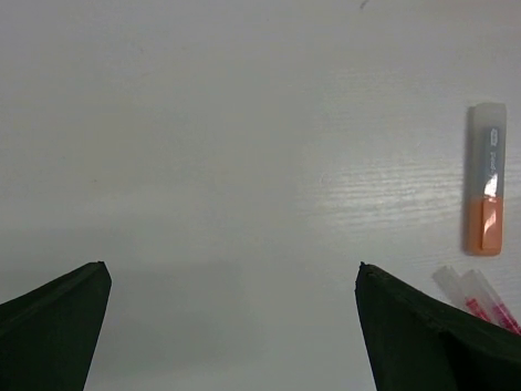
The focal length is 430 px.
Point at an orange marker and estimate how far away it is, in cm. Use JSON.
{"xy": [485, 222], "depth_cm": 32.7}
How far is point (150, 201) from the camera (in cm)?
34.5
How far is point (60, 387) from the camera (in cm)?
11.4
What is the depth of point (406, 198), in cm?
34.0
